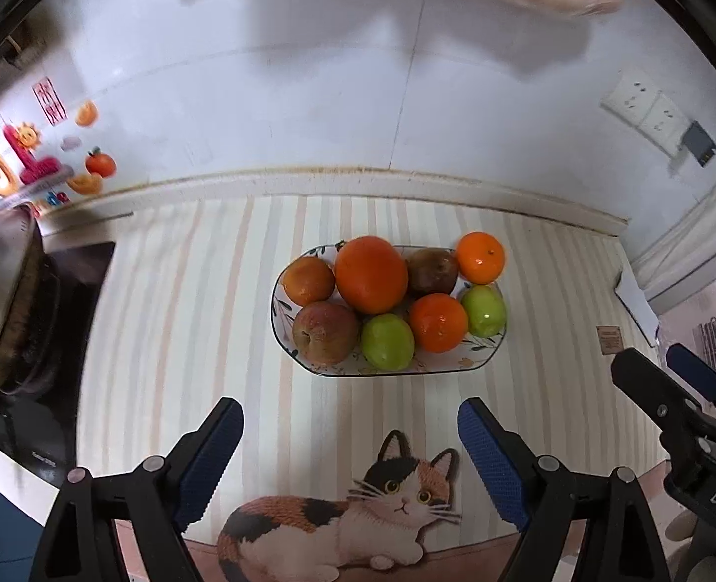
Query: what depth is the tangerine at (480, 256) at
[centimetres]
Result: 32.3 centimetres
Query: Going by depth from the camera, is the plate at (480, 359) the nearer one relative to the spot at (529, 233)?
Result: yes
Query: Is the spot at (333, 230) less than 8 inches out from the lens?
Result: no
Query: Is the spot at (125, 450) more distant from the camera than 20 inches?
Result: no
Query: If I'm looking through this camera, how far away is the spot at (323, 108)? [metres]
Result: 0.315 metres
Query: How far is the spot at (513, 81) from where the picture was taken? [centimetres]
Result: 26.1 centimetres
